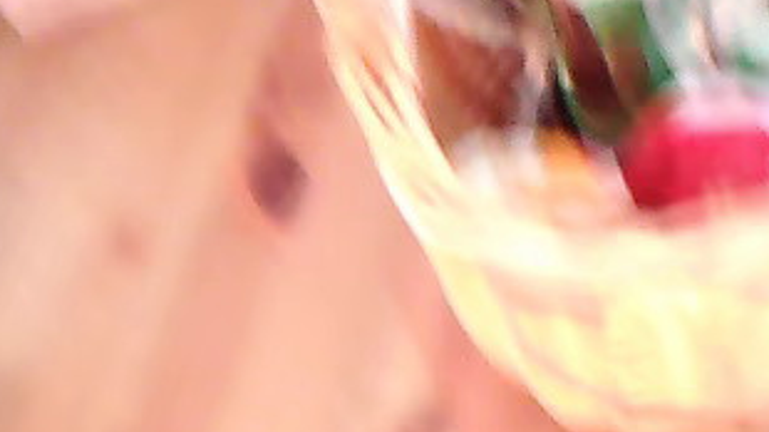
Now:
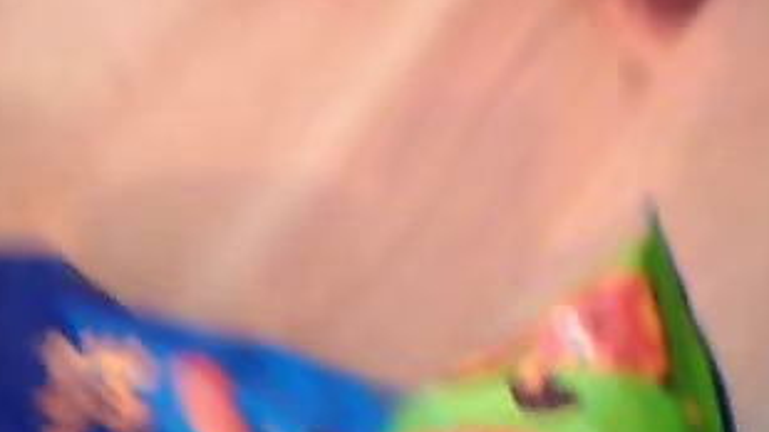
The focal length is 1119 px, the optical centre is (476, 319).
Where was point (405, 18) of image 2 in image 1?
[174, 260]
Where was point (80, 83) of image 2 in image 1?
[37, 341]
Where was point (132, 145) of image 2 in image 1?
[67, 360]
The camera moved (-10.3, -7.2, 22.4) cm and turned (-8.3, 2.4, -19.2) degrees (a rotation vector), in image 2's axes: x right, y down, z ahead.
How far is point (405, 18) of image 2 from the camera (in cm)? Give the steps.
Match in image 1: (174, 260)
Lens distortion: small
Corrected for the turn = (174, 260) rotated by (8.3, -2.4, 19.2) degrees = (181, -12)
Parallax in x = 181 - 405 = -224 px
Pixels from centre = 181 - 476 = -295 px
Depth = (focal length * move right - pixels from centre * move ahead) / parallax = (1119 * (-10.3) - (-295) * 22.4) / (-224) = (-11525.7 - (-6608)) / (-224) = -4917.7 / (-224) = 22.0 cm
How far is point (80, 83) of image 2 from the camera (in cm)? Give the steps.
Match in image 1: (37, 341)
Lens distortion: small
Corrected for the turn = (37, 341) rotated by (8.3, -2.4, 19.2) degrees = (20, 21)
Parallax in y = 21 - 83 = -62 px
Pixels from centre = 21 - 319 = -298 px
Depth = (focal length * move down - pixels from centre * move ahead) / parallax = (1119 * (-7.2) - (-298) * 22.4) / (-62) = (-8056.8 - (-6675.2)) / (-62) = -1381.6 / (-62) = 22.3 cm
